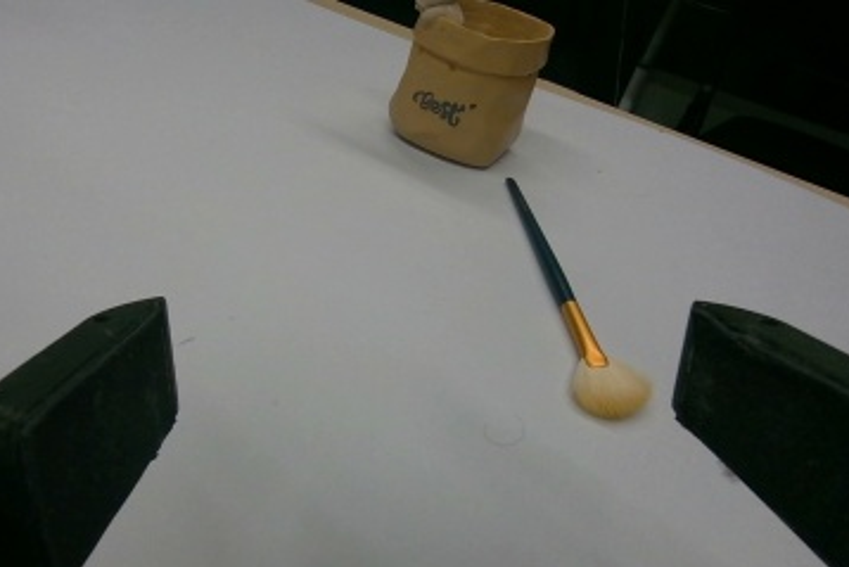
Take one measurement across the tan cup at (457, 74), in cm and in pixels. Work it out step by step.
Actual size ≈ 7.1 cm
Edges: (412, 57), (527, 101)
Size in pixels = sqrt((527 - 412)^2 + (101 - 57)^2) = 123 px
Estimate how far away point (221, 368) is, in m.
0.180
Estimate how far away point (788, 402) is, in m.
0.071
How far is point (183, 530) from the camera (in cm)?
13.9
